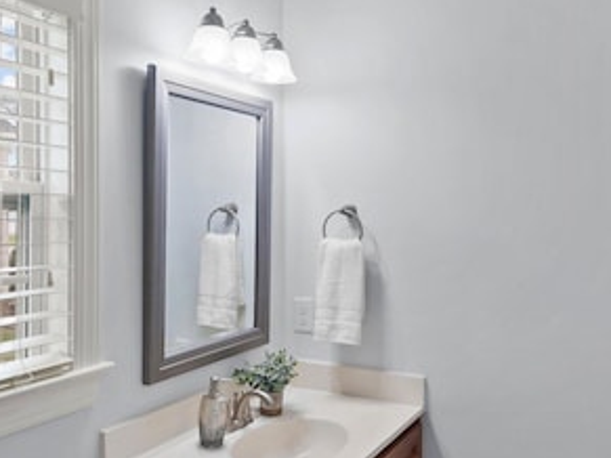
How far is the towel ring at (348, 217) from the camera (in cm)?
220.9
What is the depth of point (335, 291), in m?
2.125
